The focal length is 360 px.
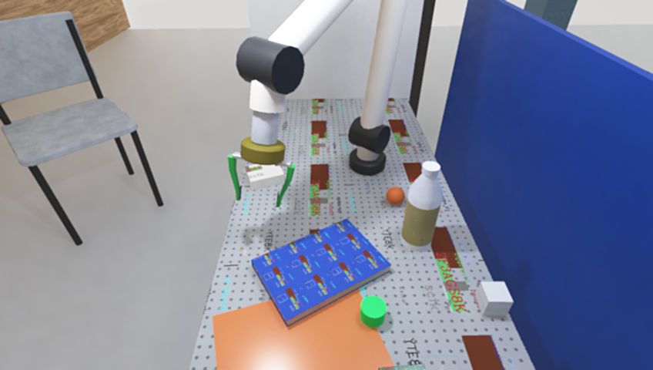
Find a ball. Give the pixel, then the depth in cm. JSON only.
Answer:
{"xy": [395, 196], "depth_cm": 81.7}

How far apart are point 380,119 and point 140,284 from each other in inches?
47.07

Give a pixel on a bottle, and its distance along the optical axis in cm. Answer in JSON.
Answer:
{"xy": [422, 209], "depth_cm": 66.3}

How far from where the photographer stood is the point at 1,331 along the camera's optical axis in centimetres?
129.5

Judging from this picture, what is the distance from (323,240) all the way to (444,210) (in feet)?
0.99

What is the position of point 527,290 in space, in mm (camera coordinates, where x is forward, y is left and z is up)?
(838, -466, -246)

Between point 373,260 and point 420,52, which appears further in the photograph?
point 420,52

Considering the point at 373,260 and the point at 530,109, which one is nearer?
the point at 373,260

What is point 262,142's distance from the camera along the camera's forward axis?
60.4 centimetres

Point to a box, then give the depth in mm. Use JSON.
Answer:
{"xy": [264, 176], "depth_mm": 889}

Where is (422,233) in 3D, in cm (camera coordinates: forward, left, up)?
(70.0, -18.6, -9.5)

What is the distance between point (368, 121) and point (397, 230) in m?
0.27

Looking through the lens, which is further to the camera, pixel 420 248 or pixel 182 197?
pixel 182 197

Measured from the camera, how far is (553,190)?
0.74 meters

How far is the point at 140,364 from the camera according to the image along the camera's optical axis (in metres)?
1.20

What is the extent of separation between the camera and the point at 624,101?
56.3 centimetres

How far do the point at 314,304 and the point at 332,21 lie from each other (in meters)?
0.48

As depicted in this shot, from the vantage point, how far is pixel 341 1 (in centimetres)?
60.2

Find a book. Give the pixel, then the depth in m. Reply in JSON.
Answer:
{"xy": [319, 270], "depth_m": 0.670}

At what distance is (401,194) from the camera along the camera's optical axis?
819 millimetres

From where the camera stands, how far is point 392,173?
3.103 ft
